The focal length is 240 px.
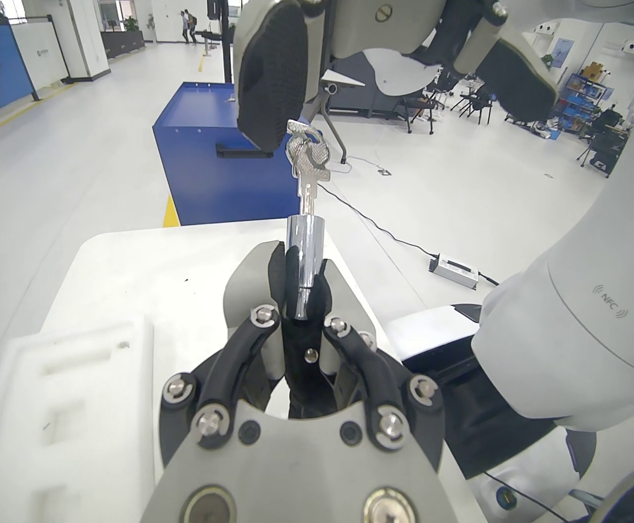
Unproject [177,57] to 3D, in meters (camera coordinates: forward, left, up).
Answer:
(5.445, 3.443, 5.065)

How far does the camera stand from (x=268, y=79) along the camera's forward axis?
0.090 metres

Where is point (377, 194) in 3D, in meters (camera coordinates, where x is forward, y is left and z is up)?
(2.195, -0.545, 0.608)

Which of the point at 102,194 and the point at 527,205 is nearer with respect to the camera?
the point at 102,194

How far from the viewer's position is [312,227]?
115mm

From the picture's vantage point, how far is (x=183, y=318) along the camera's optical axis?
0.410 meters

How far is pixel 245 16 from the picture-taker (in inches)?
3.18

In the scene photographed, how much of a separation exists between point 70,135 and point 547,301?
3.794 m

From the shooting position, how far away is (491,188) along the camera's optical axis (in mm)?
2696

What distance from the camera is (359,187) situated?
7.363ft

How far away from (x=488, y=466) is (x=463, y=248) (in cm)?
158.0

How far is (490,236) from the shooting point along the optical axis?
199.3cm

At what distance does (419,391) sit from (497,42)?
15.1cm

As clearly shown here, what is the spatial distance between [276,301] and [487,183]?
3.466 metres

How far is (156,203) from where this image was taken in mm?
1610

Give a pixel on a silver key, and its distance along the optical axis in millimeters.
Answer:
[309, 168], 128 millimeters

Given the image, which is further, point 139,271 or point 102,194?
point 102,194

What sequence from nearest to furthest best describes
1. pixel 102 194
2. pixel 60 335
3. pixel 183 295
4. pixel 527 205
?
1. pixel 60 335
2. pixel 183 295
3. pixel 102 194
4. pixel 527 205
